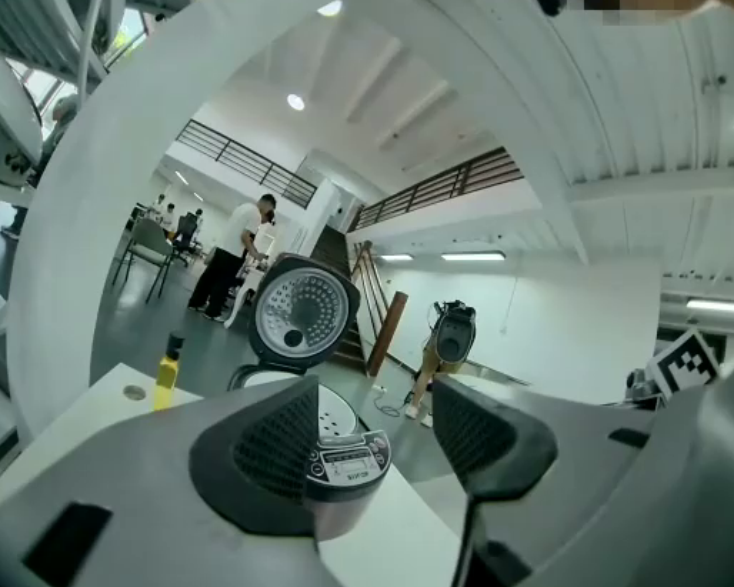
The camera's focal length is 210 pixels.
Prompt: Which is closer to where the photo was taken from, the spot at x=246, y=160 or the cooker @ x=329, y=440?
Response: Should be the cooker @ x=329, y=440.

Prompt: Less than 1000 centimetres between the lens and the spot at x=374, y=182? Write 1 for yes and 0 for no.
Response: 1

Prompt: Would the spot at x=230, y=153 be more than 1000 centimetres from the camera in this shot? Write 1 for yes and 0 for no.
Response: 0

